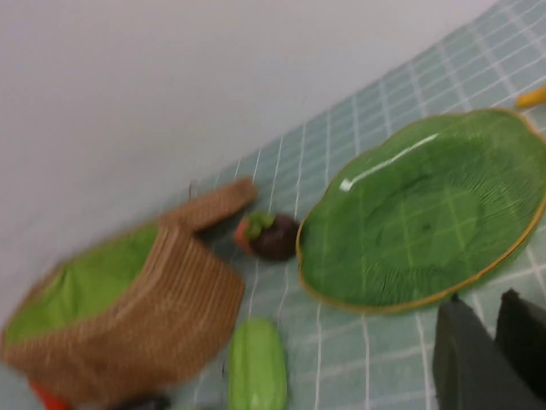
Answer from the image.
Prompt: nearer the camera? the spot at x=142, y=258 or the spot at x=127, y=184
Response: spot at x=142, y=258

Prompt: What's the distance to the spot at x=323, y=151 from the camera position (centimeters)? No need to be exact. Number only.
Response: 75

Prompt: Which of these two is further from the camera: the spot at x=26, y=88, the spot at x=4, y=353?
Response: spot at x=26, y=88

